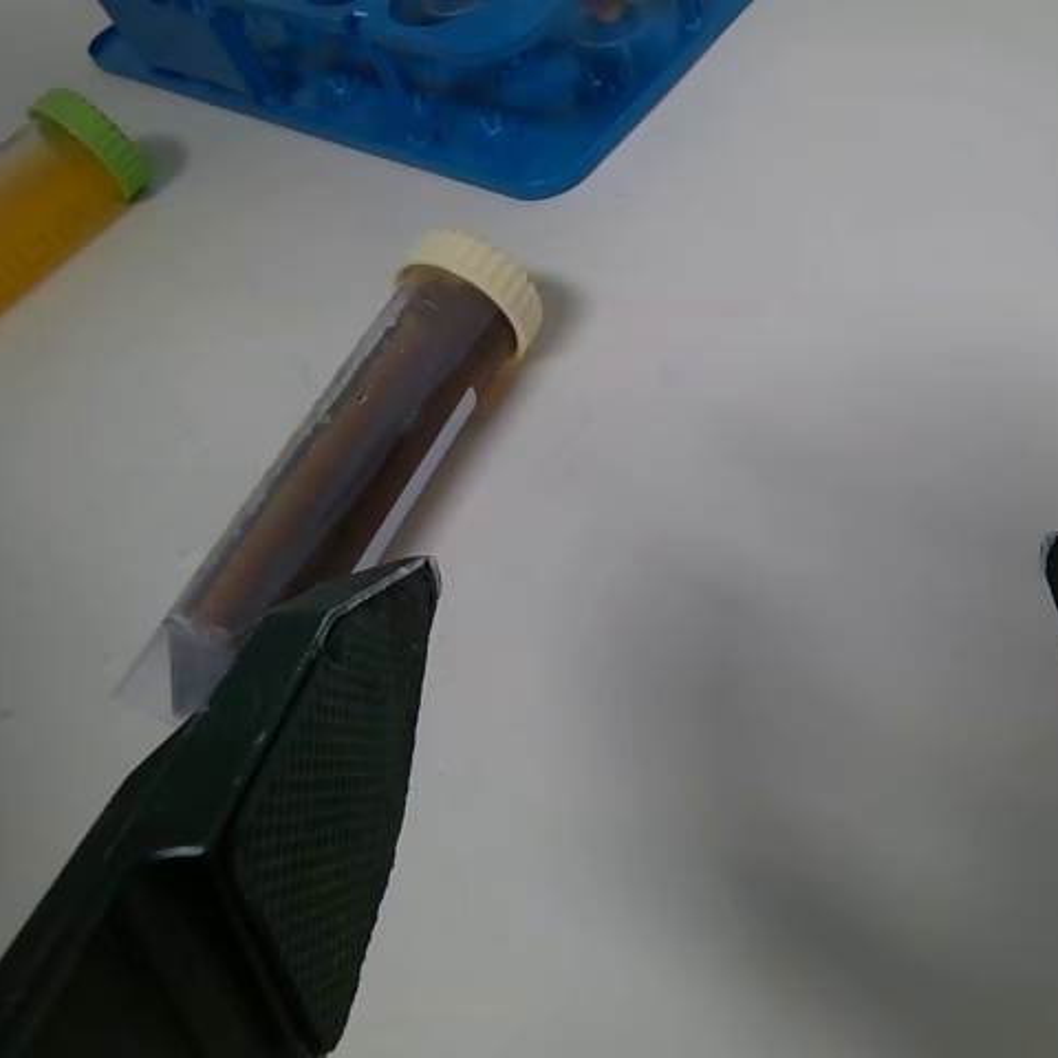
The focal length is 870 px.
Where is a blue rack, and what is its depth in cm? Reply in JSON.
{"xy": [508, 98], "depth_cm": 24.9}
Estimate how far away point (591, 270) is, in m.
0.226
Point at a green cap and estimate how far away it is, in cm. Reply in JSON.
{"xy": [62, 109], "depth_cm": 26.1}
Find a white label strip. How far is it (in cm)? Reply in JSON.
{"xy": [459, 417], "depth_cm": 18.9}
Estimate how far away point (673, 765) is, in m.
0.148
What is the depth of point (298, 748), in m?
0.064
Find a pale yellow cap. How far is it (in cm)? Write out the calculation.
Position in the image: (450, 252)
Edges: (418, 243), (539, 323)
Apparent size = sqrt((539 - 418)^2 + (323 - 243)^2) = 145 px
Actual size: about 3.2 cm
Distance = focal length * actual size / apparent size = 870 * 3.2 / 145 = 19.2 cm
